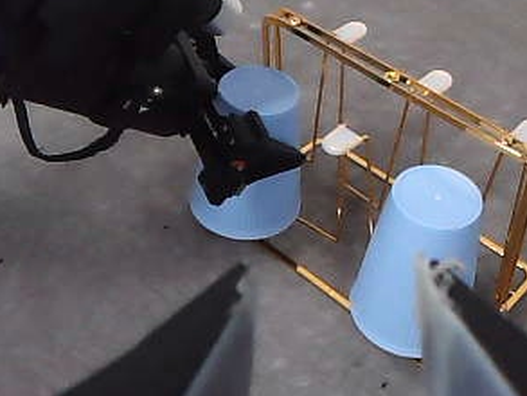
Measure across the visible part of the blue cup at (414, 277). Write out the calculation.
Physical size ≈ 12.4 cm
Opposite edges: (387, 349), (457, 171)
Size in pixels = √((457 - 387)² + (349 - 171)²) = 191 px
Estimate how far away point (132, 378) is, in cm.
8.9
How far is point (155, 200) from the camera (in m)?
0.66
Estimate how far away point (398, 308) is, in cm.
50.6
